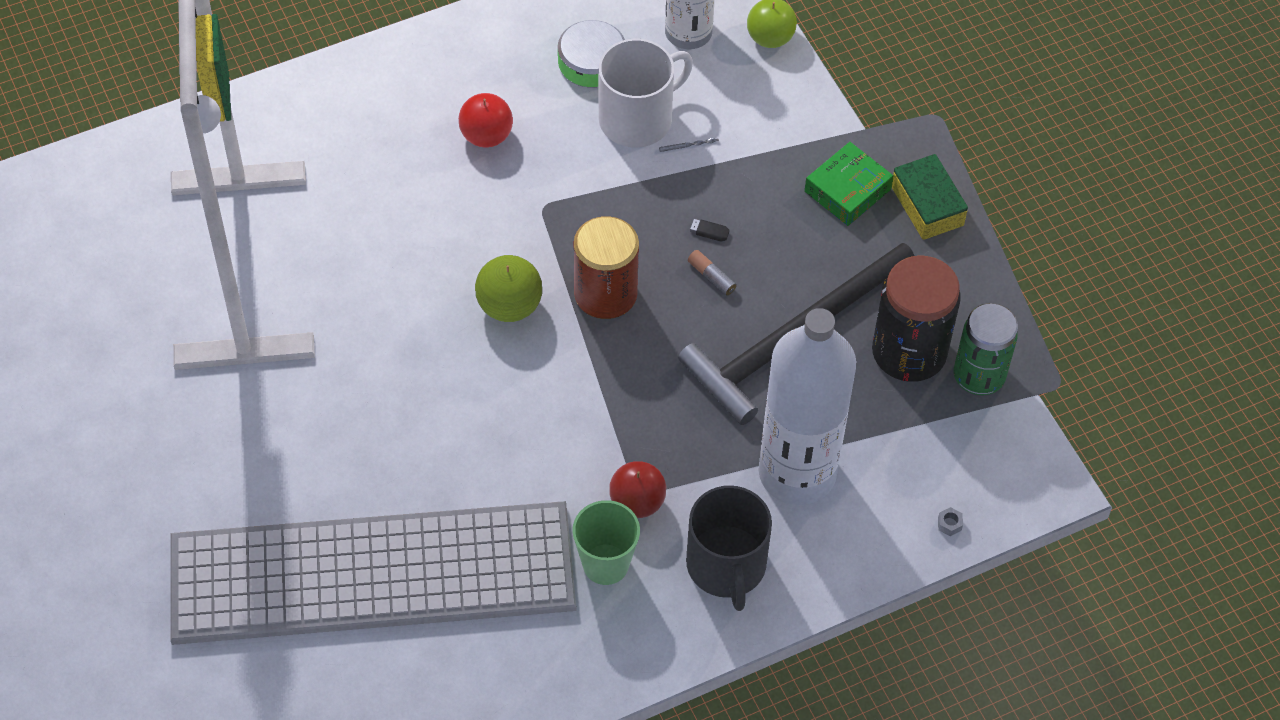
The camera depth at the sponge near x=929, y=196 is 2.88 metres.
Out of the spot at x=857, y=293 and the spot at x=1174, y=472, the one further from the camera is the spot at x=1174, y=472.
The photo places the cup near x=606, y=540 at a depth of 2.66 metres.
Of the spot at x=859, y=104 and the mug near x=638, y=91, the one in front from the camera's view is the mug near x=638, y=91.
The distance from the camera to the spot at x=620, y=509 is 2.61 metres.
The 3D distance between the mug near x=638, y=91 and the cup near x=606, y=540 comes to 0.63 metres.
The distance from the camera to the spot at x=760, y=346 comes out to 2.78 metres.
